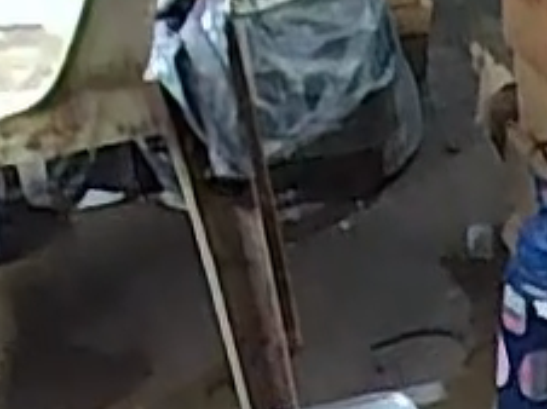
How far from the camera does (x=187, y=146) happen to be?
3.565ft

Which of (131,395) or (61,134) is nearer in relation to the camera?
(61,134)

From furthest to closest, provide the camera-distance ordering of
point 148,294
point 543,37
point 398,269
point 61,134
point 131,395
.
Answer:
point 398,269 > point 148,294 > point 131,395 > point 543,37 > point 61,134

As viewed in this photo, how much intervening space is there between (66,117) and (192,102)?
13.1 centimetres

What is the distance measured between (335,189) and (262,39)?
228mm

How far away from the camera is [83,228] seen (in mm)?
1660

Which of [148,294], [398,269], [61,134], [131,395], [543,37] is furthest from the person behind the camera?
[398,269]

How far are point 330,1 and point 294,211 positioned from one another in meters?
0.260

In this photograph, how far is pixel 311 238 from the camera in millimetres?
1694

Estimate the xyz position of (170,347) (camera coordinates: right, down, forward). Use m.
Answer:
(-0.109, 0.153, 1.505)

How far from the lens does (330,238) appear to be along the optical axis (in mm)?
1718

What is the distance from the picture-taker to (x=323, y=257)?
1700 mm

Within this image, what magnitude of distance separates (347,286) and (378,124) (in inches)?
8.36

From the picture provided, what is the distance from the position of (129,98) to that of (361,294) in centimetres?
75.4

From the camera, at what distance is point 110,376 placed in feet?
4.589

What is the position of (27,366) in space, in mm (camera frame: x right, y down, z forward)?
(-231, 154, 1349)

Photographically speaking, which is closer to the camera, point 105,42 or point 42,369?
point 105,42

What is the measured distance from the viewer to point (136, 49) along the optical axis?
1041 millimetres

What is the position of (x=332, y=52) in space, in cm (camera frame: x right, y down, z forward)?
(7.2, -18.4, 168.9)

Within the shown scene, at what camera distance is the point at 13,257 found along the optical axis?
1.630 m

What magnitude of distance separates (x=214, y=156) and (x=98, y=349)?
410 millimetres

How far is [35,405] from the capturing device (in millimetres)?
1324

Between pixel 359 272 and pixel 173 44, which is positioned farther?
pixel 359 272
